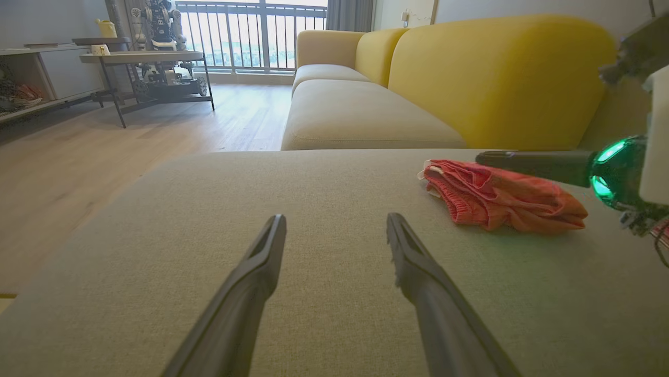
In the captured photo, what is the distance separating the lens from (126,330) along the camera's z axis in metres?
0.197

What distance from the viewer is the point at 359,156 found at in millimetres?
490

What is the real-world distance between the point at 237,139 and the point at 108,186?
794mm

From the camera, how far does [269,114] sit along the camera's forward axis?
2296 mm

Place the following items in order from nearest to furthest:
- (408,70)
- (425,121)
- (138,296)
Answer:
(138,296)
(425,121)
(408,70)

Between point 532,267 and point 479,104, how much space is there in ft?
2.241

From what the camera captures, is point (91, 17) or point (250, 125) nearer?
point (250, 125)

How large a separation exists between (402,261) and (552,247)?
1.024ft

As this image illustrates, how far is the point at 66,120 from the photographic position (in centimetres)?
190.3

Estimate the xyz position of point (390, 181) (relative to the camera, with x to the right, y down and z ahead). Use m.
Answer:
(0.086, -0.028, 0.394)

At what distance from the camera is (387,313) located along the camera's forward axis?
8.68 inches

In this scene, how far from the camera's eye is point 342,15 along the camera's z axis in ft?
11.031

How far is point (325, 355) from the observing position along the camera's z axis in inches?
7.67

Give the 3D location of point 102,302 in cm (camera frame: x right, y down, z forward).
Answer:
(-20.5, 9.1, 21.5)

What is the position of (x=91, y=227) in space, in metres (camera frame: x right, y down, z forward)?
(-0.309, 0.035, 0.310)

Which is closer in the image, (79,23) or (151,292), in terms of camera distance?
(151,292)

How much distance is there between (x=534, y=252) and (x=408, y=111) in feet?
2.626

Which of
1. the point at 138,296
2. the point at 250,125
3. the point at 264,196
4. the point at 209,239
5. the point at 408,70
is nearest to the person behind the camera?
the point at 138,296

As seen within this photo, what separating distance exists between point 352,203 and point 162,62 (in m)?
3.146

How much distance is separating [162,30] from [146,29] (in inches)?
5.61

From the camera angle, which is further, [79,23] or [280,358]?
[79,23]

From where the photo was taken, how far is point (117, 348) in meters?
0.186

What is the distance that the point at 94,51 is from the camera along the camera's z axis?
158.1cm
